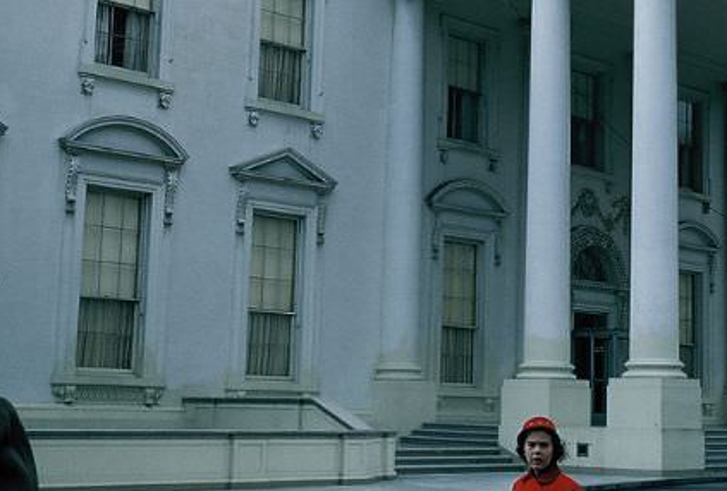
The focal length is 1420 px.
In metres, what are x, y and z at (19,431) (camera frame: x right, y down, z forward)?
(-0.71, 0.38, 3.04)

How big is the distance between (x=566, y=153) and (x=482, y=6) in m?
5.41

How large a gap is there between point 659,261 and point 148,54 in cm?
941

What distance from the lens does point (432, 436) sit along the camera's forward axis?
2669 cm

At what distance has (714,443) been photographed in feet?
89.2

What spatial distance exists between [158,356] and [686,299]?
14821 mm

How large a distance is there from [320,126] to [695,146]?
460 inches

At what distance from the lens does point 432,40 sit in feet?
94.6

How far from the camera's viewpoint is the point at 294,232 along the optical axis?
2673cm

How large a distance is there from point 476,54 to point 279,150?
5.87 metres

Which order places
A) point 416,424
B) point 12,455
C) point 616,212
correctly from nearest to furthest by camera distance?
1. point 12,455
2. point 416,424
3. point 616,212

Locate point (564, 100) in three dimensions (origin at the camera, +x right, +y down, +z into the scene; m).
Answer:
(3.66, -2.65, 25.69)

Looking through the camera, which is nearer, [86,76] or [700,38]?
[86,76]

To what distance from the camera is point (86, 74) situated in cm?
2360

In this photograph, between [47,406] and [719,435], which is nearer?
[47,406]

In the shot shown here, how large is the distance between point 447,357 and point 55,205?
366 inches

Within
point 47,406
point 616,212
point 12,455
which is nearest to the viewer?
point 12,455

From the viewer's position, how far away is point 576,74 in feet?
105

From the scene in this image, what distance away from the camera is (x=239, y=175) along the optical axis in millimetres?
25657

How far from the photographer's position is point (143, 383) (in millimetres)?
24025

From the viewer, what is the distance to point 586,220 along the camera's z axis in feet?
104

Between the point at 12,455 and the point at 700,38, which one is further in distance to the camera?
the point at 700,38

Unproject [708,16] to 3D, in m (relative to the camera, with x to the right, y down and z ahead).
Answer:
(7.88, -5.24, 31.81)
